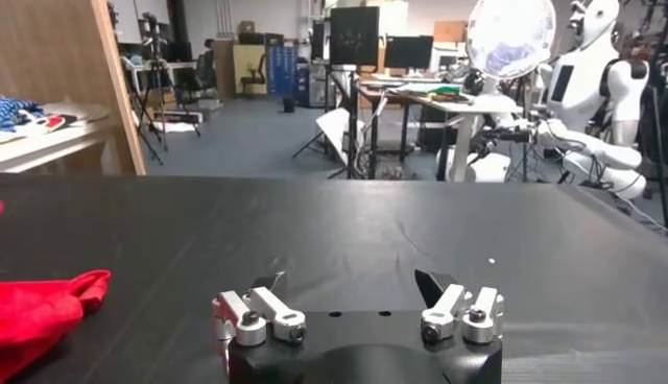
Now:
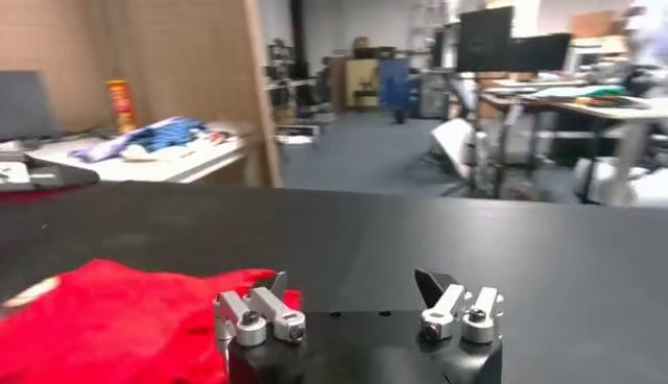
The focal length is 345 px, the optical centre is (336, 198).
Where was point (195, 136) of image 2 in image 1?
[26, 119]
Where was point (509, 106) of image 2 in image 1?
[380, 98]
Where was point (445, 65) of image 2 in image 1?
[324, 56]
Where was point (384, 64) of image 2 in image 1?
[272, 51]
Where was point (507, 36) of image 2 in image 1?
[375, 33]
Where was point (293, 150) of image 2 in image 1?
[173, 138]
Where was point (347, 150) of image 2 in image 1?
[233, 139]
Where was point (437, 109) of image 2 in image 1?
[321, 98]
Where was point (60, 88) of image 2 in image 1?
out of view
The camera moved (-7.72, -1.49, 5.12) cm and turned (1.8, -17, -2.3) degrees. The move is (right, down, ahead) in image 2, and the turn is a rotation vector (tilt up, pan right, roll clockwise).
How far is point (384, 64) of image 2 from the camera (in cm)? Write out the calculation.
Same point in image 1: (272, 51)
Lens distortion: small
Without the rotation = (272, 51) rotated by (-1.8, 17, 2.3) degrees = (381, 64)
Disparity in x = 381 − 384 = -3 px, too small to triangulate
Depth ≈ 724.4 cm
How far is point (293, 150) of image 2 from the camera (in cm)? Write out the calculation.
Same point in image 1: (173, 138)
Lens distortion: small
Without the rotation = (173, 138) rotated by (-1.8, 17, 2.3) degrees = (288, 150)
Disparity in x = 288 − 293 = -5 px, too small to triangulate
Depth ≈ 445.3 cm
